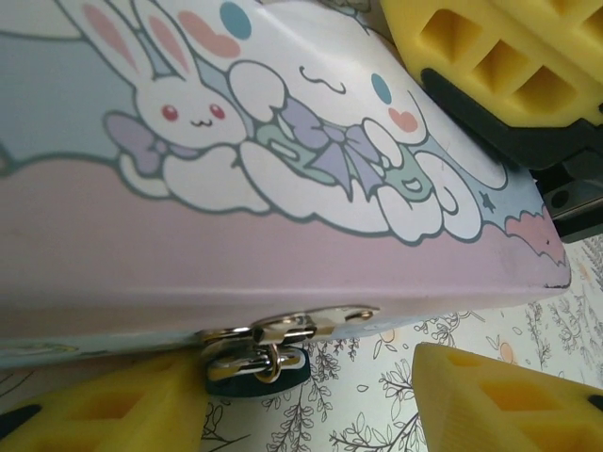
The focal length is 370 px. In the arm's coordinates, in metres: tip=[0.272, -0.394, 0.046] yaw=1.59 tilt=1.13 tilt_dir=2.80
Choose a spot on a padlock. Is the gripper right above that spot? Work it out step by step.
Padlock: at (254, 365)
Where the gripper would land: (311, 360)
Gap right in the image ≈ -0.020 m
Gap up in the image ≈ -0.005 m
Image right, in the arm's axes = (cos(yaw), sin(yaw)) = (cos(1.59), sin(1.59)) = (-0.019, 1.000)
Image up, in the arm's axes = (-sin(yaw), cos(yaw)) = (-1.000, -0.019)
Move = gap right × image right + gap up × image up = -0.020 × (-0.019, 1.000) + (-0.005) × (-1.000, -0.019) = (0.005, -0.020) m
Goal = tip + move = (0.272, -0.394) + (0.005, -0.020) = (0.277, -0.414) m
Distance to move = √(0.005² + (-0.020)²) = 0.021 m
Lined up (within 0.02 m)? 0.021 ≥ 0.02, so no
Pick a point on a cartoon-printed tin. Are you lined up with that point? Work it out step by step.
Cartoon-printed tin: at (188, 253)
Where the gripper would land: (311, 360)
Gap right in the image ≈ -0.047 m
Gap up in the image ≈ 0.000 m
Image right, in the arm's axes = (cos(yaw), sin(yaw)) = (cos(1.59), sin(1.59)) = (-0.019, 1.000)
Image up, in the arm's axes = (-sin(yaw), cos(yaw)) = (-1.000, -0.019)
Move = gap right × image right + gap up × image up = -0.047 × (-0.019, 1.000) + 0.000 × (-1.000, -0.019) = (0.001, -0.047) m
Goal = tip + move = (0.272, -0.394) + (0.001, -0.047) = (0.273, -0.441) m
Distance to move = √(0.001² + (-0.047)²) = 0.047 m
Lined up (within 0.02 m)? 0.047 ≥ 0.02, so no
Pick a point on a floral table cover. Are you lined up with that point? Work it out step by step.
Floral table cover: at (368, 419)
Where the gripper would land: (311, 360)
Gap right in the image ≈ 0.046 m
Gap up in the image ≈ -0.010 m
Image right, in the arm's axes = (cos(yaw), sin(yaw)) = (cos(1.59), sin(1.59)) = (-0.019, 1.000)
Image up, in the arm's axes = (-sin(yaw), cos(yaw)) = (-1.000, -0.019)
Move = gap right × image right + gap up × image up = 0.046 × (-0.019, 1.000) + (-0.010) × (-1.000, -0.019) = (0.009, 0.046) m
Goal = tip + move = (0.272, -0.394) + (0.009, 0.046) = (0.281, -0.348) m
Distance to move = √(0.009² + 0.046²) = 0.047 m
Lined up (within 0.02 m)? 0.047 ≥ 0.02, so no
